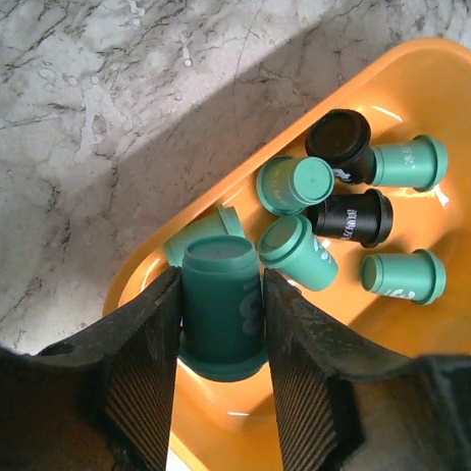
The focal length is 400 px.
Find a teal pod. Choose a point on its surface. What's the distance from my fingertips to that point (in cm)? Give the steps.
Where the fingertips would meet: at (210, 275), depth ≈ 15.0 cm
Teal pod: at (221, 341), depth ≈ 13.0 cm
Forward = object depth − fingertip depth = 13.0 − 15.0 = -2.0 cm
Right of the fingertips ≈ 0.5 cm
Down from the fingertips ≈ 1.9 cm
Total distance = √(forward² + right² + down²) = √((-2.0)² + 0.5² + 1.9²) = 2.8 cm
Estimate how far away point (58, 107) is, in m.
0.218
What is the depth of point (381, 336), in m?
0.262
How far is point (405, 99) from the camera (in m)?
0.253
